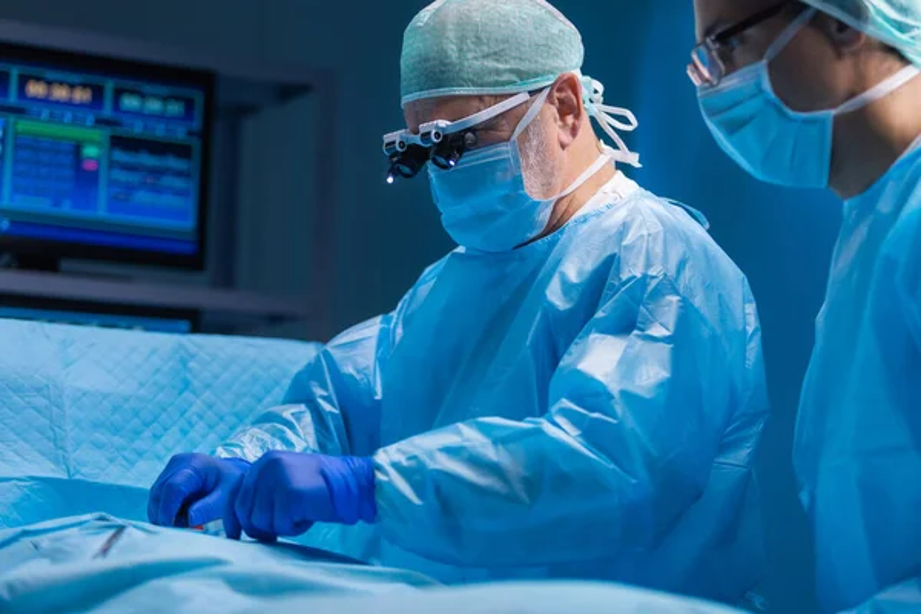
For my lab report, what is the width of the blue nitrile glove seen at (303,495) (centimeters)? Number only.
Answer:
8.3
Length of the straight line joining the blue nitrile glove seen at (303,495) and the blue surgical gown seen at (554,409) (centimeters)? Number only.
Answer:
28.8
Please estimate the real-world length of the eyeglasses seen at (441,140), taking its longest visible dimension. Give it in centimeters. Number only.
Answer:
20.0
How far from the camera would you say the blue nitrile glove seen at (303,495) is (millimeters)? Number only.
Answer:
2142
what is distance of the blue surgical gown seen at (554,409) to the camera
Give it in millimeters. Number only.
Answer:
2204
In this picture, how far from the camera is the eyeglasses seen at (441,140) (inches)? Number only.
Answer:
96.2
